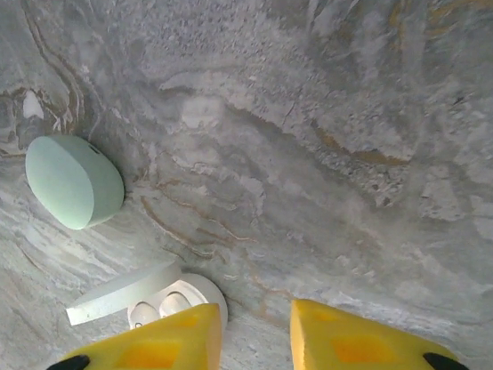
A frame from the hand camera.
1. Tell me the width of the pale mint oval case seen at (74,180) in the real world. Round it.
About 6 centimeters.
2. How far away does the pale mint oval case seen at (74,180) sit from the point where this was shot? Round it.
It's about 18 centimeters away.
